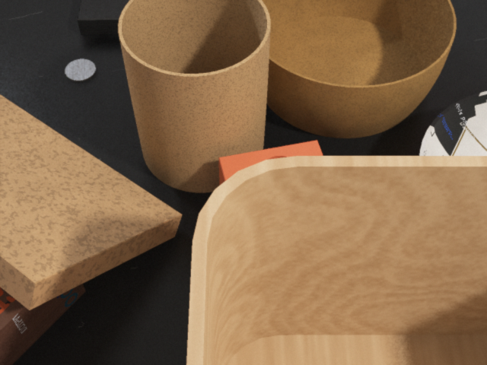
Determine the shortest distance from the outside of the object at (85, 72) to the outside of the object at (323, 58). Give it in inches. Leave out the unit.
4.5
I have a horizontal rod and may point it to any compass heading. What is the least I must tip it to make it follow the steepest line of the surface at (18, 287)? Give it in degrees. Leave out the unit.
59
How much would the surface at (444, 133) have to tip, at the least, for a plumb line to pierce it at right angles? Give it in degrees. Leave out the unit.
51
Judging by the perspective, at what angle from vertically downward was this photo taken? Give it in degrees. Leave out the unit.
37
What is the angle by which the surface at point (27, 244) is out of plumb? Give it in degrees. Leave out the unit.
59
